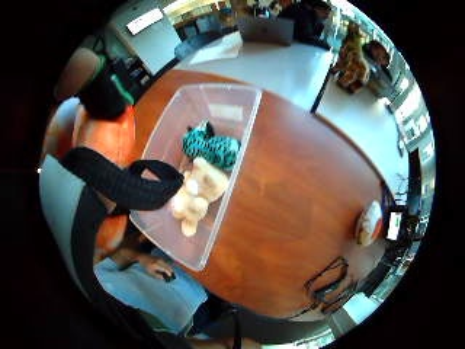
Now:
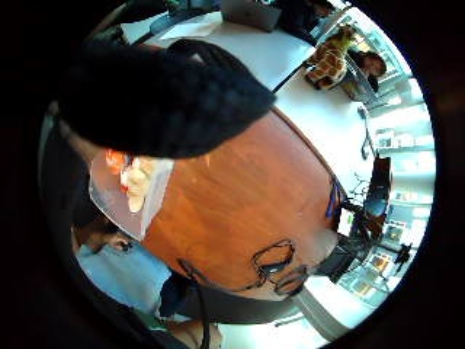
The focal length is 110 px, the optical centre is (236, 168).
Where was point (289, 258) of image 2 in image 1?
[343, 276]
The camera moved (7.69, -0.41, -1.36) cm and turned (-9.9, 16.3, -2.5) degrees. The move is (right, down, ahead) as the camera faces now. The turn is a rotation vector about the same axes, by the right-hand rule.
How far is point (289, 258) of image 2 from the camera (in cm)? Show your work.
In image 1: (343, 276)
Lens distortion: too large to triangulate
Estimated depth ≈ 28.8 cm
